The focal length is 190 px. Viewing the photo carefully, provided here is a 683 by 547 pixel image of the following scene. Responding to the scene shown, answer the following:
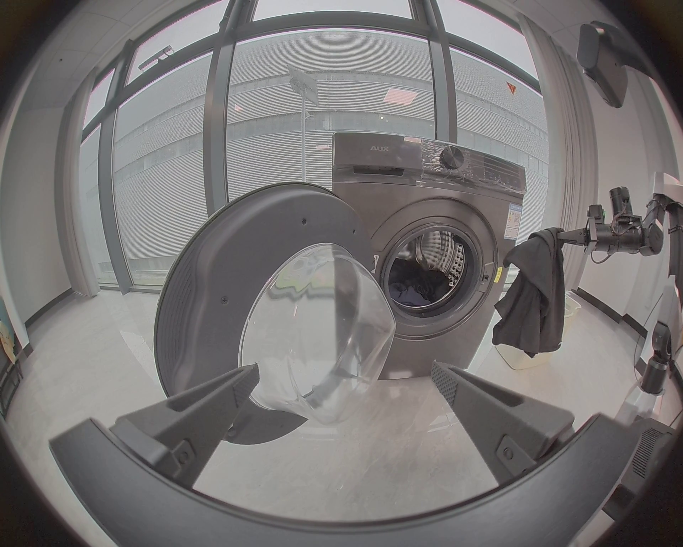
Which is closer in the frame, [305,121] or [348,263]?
[348,263]

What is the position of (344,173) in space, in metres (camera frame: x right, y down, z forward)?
(0.008, -0.233, 0.401)

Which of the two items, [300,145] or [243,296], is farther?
[300,145]

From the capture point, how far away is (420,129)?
0.94m

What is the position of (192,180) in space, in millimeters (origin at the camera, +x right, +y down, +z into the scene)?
(-979, -607, 931)

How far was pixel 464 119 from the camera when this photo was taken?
87.0cm

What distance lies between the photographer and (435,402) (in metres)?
0.56

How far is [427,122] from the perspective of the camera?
92.5 centimetres

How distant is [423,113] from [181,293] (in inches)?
57.98

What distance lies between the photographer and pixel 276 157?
3.334 ft

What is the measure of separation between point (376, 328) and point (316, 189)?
27.2 centimetres

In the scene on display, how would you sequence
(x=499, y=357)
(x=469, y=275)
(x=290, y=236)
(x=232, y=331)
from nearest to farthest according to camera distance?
(x=232, y=331), (x=290, y=236), (x=469, y=275), (x=499, y=357)

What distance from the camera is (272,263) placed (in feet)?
0.65

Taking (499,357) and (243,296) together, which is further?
(499,357)

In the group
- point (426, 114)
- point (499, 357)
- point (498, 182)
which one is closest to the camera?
point (498, 182)

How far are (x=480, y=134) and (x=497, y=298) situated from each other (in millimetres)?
1196

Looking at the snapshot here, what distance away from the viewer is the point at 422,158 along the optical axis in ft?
1.23

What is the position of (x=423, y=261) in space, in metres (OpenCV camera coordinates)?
(0.345, -0.045, 0.741)

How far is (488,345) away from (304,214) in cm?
113.8

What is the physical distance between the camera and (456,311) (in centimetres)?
54.8

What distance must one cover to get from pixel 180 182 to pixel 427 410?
184.3 cm

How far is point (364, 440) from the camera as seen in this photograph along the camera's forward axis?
0.46 metres

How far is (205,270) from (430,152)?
500 mm
